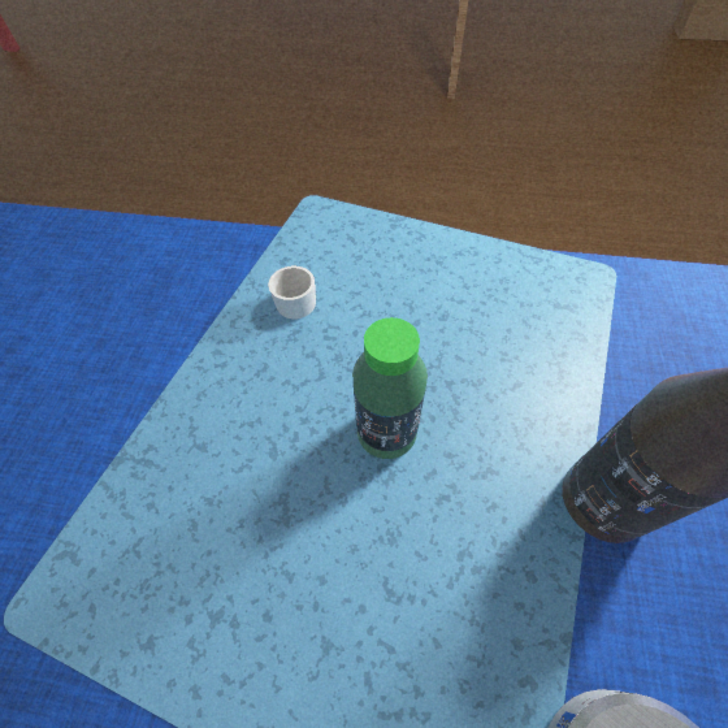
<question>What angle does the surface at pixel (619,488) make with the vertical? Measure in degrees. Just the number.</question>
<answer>0</answer>
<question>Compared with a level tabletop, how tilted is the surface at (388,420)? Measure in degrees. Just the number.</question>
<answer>90</answer>
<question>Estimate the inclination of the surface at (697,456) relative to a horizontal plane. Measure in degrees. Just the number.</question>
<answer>65</answer>
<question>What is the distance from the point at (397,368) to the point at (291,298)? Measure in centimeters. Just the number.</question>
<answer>16.8</answer>
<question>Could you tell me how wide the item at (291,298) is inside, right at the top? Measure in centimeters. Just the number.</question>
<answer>3.4</answer>
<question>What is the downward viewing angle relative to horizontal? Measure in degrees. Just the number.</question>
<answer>57</answer>
